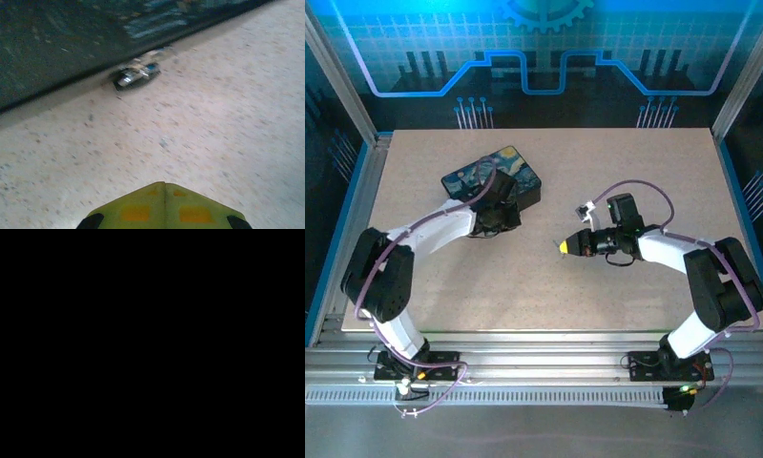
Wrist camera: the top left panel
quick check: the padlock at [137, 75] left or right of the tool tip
left
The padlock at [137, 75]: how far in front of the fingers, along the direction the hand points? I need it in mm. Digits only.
94
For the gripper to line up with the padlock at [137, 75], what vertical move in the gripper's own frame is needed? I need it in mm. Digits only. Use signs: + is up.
33
